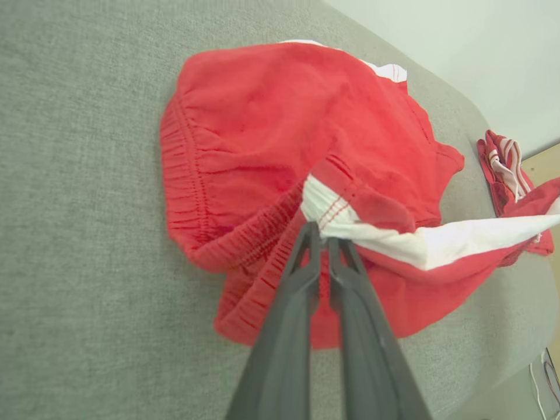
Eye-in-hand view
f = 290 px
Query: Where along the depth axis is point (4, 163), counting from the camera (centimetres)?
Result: about 12.3 cm
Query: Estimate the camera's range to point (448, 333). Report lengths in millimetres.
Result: about 227 mm
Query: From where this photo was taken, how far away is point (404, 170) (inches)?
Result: about 10.0 in
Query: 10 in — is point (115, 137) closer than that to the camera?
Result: yes
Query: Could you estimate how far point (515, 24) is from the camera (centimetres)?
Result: about 57.6 cm
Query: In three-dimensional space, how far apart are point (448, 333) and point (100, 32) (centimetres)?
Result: about 32.7 cm
